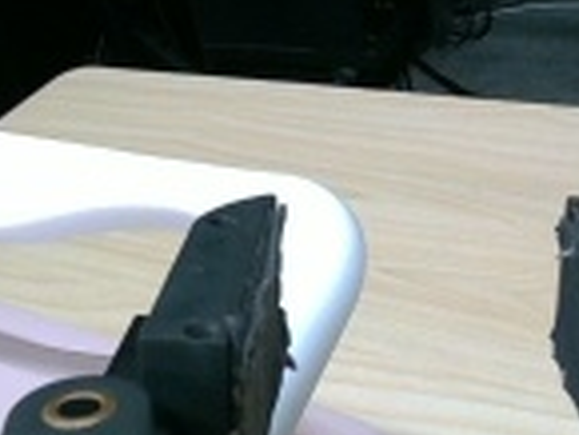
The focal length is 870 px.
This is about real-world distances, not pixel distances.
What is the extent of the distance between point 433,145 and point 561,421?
0.223 m

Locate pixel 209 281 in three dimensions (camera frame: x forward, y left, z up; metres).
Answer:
(0.084, 0.007, -0.006)

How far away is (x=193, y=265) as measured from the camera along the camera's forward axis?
8.7 centimetres

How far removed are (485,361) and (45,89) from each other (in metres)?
0.474

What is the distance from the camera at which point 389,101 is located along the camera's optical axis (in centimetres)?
58.3

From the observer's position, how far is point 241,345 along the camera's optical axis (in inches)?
3.00

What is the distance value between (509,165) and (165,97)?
28.2cm

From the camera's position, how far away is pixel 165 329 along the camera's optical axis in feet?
0.249

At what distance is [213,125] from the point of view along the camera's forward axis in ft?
2.005

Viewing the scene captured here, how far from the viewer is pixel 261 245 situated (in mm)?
92

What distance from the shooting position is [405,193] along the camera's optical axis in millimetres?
498

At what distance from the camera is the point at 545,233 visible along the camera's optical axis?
0.443 m

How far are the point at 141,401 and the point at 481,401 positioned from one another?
317 mm

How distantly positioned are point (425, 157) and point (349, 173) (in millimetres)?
47

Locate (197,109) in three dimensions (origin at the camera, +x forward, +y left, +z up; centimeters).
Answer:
(63.8, 6.6, 7.9)

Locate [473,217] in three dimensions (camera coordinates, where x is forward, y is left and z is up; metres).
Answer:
(0.467, -0.100, 0.000)

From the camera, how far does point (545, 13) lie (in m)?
1.919
